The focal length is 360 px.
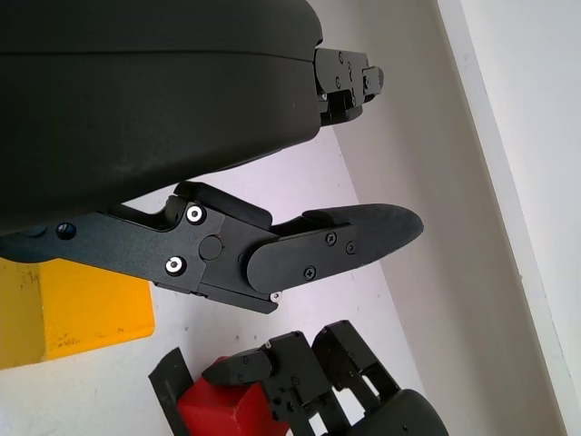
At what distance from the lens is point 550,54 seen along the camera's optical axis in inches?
20.62

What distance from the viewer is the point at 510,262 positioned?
0.603m

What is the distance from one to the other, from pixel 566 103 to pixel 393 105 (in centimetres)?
25.3

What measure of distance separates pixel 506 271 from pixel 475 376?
22.6 centimetres

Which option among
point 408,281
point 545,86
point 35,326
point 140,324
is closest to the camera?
point 35,326

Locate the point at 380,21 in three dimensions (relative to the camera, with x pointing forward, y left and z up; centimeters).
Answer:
(57.4, -14.6, 31.4)

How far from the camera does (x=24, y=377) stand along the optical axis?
15.6 centimetres

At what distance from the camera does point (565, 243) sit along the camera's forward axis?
58.5 cm

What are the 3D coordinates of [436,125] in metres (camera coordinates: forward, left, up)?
(0.587, -0.240, 0.148)

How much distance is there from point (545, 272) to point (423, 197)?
0.243 m

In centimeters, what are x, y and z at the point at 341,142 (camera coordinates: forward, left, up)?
(65.0, -9.3, 13.3)

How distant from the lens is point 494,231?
0.599 m

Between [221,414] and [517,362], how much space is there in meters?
0.647

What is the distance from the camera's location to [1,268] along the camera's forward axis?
0.148 m

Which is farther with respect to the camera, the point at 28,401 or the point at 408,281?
the point at 408,281

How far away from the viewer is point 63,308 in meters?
0.137

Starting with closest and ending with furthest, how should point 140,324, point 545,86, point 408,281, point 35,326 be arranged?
point 35,326
point 140,324
point 545,86
point 408,281

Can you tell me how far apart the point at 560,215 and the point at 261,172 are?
50.7 cm

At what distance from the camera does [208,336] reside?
0.878ft

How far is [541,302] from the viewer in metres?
0.598

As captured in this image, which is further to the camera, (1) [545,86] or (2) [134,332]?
(1) [545,86]

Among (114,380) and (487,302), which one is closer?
(114,380)

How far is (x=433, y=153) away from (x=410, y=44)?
17.8cm
